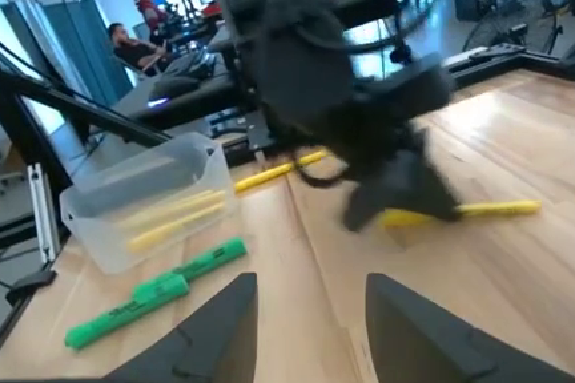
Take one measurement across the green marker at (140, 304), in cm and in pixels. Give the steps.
Real size ≈ 11.9 cm
Edges: (65, 344), (185, 281)
Apparent size = sqrt((185 - 65)^2 + (344 - 281)^2) = 136 px
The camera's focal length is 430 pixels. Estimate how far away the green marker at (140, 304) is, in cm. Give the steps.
Distance from the camera = focal length * real size / apparent size = 430 * 11.9 / 136 = 37.6 cm
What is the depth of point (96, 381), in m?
0.036
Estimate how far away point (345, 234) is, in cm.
41.5
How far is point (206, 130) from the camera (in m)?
0.905
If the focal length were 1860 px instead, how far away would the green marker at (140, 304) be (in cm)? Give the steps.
Distance from the camera = focal length * real size / apparent size = 1860 * 11.9 / 136 = 162.8 cm
